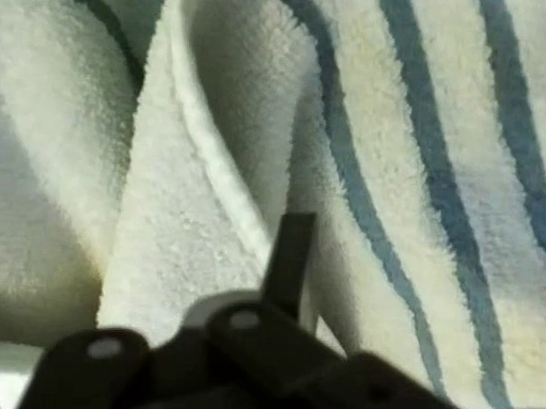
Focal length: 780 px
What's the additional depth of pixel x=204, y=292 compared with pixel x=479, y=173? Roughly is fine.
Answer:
3 centimeters
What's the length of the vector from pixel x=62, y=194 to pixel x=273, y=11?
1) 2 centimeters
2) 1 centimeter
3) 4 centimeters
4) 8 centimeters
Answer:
4) 8 centimeters
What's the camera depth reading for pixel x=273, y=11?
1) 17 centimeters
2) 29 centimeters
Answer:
1) 17 centimeters
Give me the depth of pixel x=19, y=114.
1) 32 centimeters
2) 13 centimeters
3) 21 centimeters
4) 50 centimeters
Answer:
3) 21 centimeters
